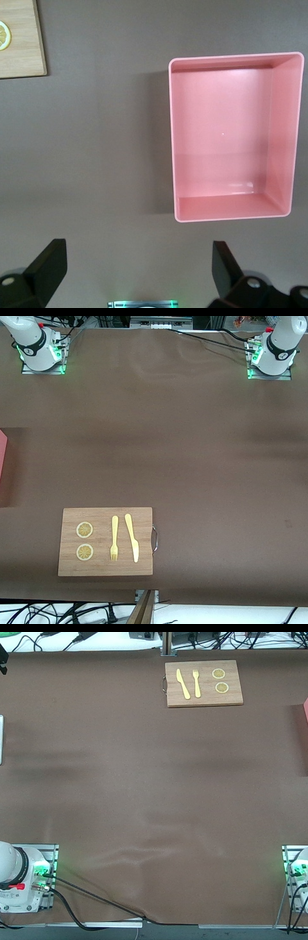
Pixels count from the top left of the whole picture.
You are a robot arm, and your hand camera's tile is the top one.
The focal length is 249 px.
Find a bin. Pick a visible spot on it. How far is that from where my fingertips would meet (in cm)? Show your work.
Where the fingertips would meet: at (141, 245), depth: about 16.4 cm
Bin: at (234, 128), depth: about 56.9 cm
Ahead = object depth - fingertip depth = 56.9 - 16.4 = 40.5 cm
Right of the fingertips: about 18.6 cm
Down from the fingertips: about -12.0 cm
Distance = sqrt(ahead^2 + right^2 + down^2) = sqrt(40.5^2 + 18.6^2 + (-12.0)^2) = 46.2 cm
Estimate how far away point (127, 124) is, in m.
0.566
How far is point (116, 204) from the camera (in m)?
0.616
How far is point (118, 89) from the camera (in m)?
0.547
